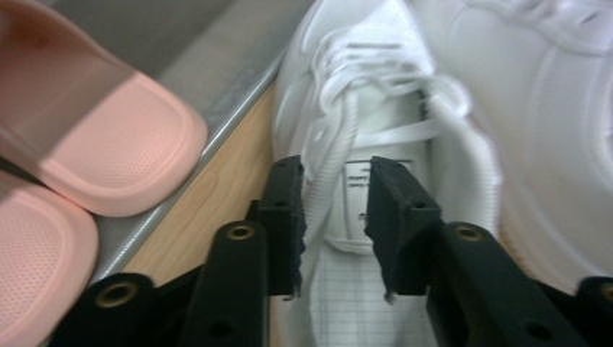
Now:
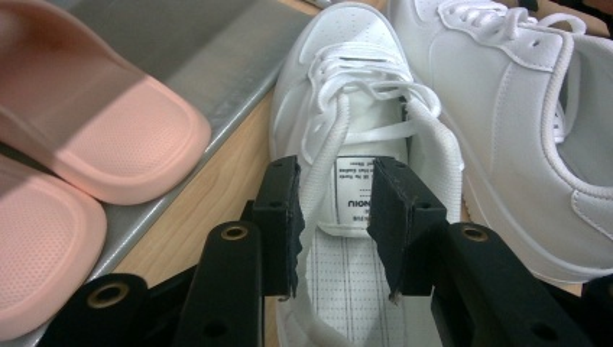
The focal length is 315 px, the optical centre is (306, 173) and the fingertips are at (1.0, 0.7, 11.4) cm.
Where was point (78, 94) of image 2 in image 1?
[63, 96]
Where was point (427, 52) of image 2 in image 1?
[449, 33]
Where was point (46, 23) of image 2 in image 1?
[27, 20]
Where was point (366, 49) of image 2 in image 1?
[378, 33]
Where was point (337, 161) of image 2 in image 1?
[346, 167]
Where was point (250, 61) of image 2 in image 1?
[251, 49]
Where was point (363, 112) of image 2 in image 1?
[375, 109]
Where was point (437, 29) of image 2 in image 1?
[461, 5]
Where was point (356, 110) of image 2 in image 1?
[366, 108]
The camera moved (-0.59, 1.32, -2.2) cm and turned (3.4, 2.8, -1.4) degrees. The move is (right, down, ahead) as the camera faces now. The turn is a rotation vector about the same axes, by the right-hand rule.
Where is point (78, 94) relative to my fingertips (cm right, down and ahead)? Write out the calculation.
Match in image 1: (63, 96)
Lens distortion: small
Without the rotation = (63, 96) rotated by (-3.4, -2.8, 1.4) degrees = (43, 107)
Disparity in x = 43 - 78 = -35 px
Pixels from centre = 43 - 306 = -263 px
Depth = (focal length · move right - pixels from centre · move ahead) / disparity = (315 · (-0.59) - (-263) · (-2.2)) / (-35) = (-185.85 - 578.6) / (-35) = -764.45 / (-35) = 21.8 cm
Right of the camera ≈ -15.9 cm
Down from the camera ≈ -5.6 cm
From the fingertips = (right, down, depth) - fingertips = (-15.9, -5.6, 21.8) - (1.0, 0.7, 11.4) = (-16.9, -6.3, 10.4) cm
Is that point where the fingertips would close? no
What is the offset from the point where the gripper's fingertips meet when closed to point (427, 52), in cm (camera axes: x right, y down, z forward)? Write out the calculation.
Match in image 1: (449, 33)
Lens distortion: small
Without the rotation = (449, 33) rotated by (-3.4, -2.8, 1.4) degrees = (431, 61)
Disparity in y = 61 - 52 = 9 px, too small to triangulate
Estimated depth ≈ 21.7 cm
Right of the camera = (x - centre x) · depth / focal length = (427 - 306) · 21.7 / 315 = 8.3 cm
Down from the camera = (y - centre y) · depth / focal length = (52 - 173) · 21.7 / 315 = -8.3 cm
From the fingertips = (right, down, depth) - fingertips = (8.3, -8.3, 21.7) - (1.0, 0.7, 11.4) = (7.3, -9.0, 10.3) cm
Is that point where the fingertips would close? no
